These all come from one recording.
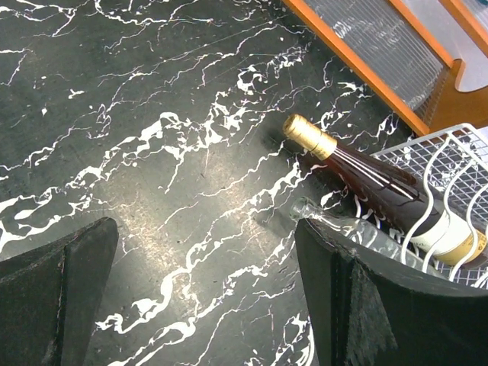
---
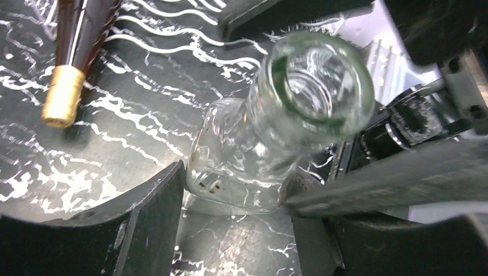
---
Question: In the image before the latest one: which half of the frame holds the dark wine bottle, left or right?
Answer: right

